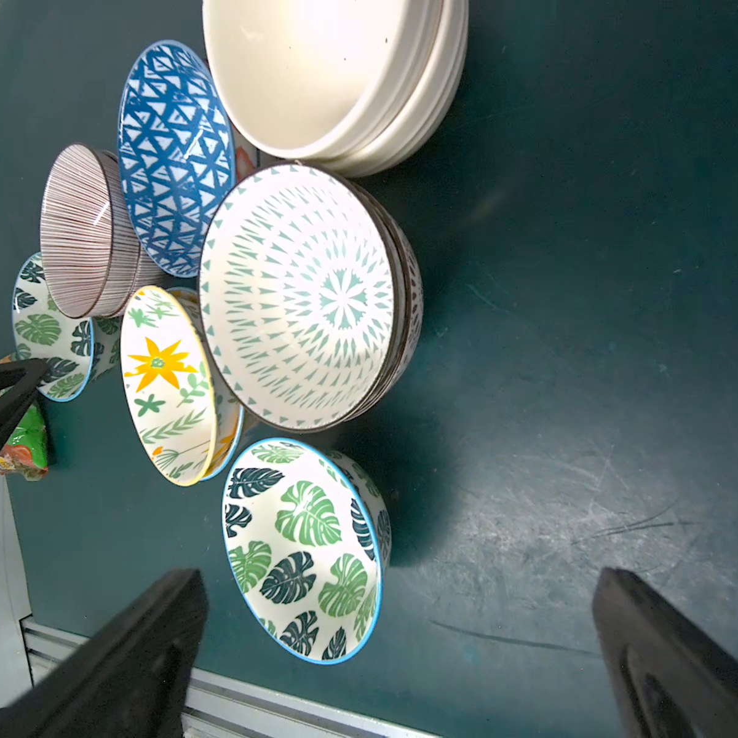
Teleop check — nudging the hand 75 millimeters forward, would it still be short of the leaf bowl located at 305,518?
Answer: Yes.
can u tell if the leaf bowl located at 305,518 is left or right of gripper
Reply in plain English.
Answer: Relative to the end effector, the leaf bowl located at 305,518 falls on the left.
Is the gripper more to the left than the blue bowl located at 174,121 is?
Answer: No.
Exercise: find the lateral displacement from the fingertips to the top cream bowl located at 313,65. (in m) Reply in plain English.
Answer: The lateral shift required before the jaws line up with the top cream bowl located at 313,65 is 0.040 meters to the left.
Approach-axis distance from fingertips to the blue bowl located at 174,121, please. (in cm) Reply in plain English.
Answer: The forward offset of the blue bowl located at 174,121 from the gripper's fingertips along the gripper's pointing direction is 24.6 centimeters.
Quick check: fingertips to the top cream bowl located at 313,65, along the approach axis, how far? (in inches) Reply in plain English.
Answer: The axial distance from the jaws to the top cream bowl located at 313,65 is 7.8 inches.
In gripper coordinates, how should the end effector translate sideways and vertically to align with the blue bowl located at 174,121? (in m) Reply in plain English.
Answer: The in-plane displacement from the gripper axis to the blue bowl located at 174,121 amounts to 0.141 meters to the left and 0.099 meters up.
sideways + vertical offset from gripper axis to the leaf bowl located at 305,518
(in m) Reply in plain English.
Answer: To line the gripper up with the leaf bowl located at 305,518 in its own frame, it should move 0.054 meters to the left and 0.123 meters down.
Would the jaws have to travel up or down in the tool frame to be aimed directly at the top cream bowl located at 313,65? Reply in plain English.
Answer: To aim directly at the top cream bowl located at 313,65, the end effector must shift, in its own frame, up.
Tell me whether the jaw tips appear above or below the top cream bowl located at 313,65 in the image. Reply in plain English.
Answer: The jaw tips appear below the top cream bowl located at 313,65 in the image.
